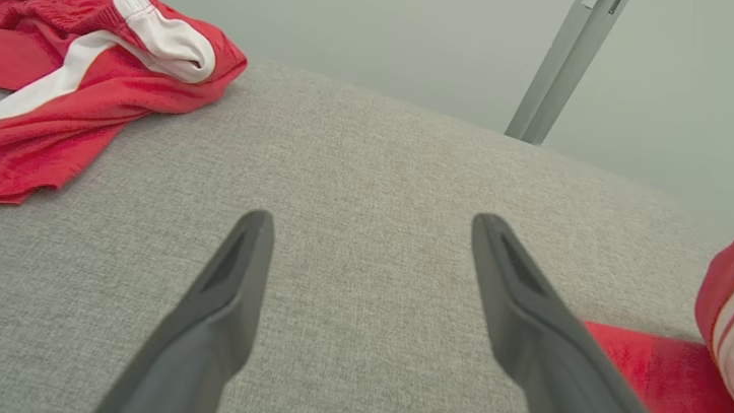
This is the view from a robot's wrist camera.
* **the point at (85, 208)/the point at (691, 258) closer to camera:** The point at (85, 208).
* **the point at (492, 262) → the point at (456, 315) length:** 17 cm.
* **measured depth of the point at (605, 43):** 73 cm.
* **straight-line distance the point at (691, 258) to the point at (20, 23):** 51 cm.
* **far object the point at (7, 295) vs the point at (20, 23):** The point at (20, 23).
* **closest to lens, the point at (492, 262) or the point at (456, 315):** The point at (492, 262).
